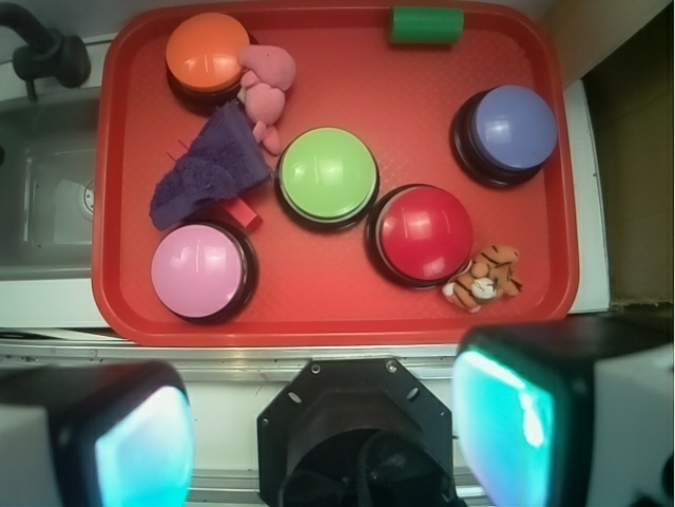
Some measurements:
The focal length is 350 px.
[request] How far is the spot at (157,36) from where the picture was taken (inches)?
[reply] 12.4 in
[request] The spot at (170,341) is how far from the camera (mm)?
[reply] 286 mm
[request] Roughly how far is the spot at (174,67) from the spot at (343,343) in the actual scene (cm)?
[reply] 27.0 cm
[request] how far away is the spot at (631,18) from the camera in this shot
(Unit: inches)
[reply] 8.0 in
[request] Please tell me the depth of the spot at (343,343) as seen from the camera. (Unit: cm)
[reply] 28.5 cm
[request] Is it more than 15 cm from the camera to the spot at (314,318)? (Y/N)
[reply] Y
